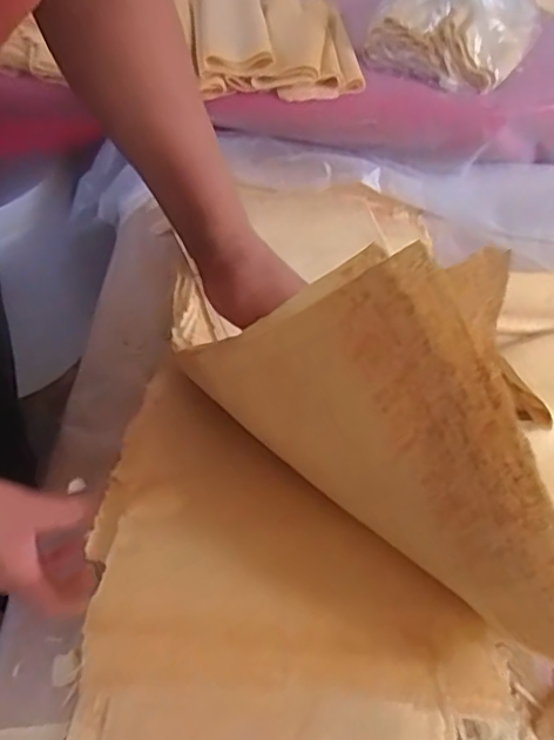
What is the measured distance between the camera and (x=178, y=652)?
0.403 meters

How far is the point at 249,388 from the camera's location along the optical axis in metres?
0.454

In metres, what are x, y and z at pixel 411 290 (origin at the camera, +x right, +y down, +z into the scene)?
(0.070, -0.041, 0.341)

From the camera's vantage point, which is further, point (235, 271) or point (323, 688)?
point (323, 688)

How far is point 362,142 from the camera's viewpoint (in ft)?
3.063

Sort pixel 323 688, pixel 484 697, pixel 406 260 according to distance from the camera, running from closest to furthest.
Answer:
pixel 406 260
pixel 484 697
pixel 323 688

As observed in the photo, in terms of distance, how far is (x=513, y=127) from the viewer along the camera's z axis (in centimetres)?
97.5

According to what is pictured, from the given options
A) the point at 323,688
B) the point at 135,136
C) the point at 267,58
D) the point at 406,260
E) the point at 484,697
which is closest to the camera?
the point at 406,260

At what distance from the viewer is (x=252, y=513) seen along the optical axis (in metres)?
0.486

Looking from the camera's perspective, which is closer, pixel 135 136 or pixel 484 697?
pixel 484 697

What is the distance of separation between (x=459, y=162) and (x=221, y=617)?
82.8 centimetres

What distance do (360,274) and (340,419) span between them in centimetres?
9.7

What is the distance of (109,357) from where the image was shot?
2.475 feet

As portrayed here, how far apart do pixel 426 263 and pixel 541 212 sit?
29.09 inches

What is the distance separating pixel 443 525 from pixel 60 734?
0.343 metres

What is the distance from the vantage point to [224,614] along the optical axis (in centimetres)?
42.1

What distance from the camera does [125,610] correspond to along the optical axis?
16.45 inches

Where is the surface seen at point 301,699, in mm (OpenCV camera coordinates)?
(19, 257, 502)

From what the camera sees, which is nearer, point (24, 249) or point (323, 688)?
point (323, 688)

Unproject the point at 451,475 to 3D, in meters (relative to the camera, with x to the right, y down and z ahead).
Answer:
(0.099, 0.059, 0.364)

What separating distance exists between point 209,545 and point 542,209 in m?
0.773

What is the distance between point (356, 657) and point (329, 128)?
759 millimetres

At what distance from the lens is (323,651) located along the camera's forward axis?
1.338ft
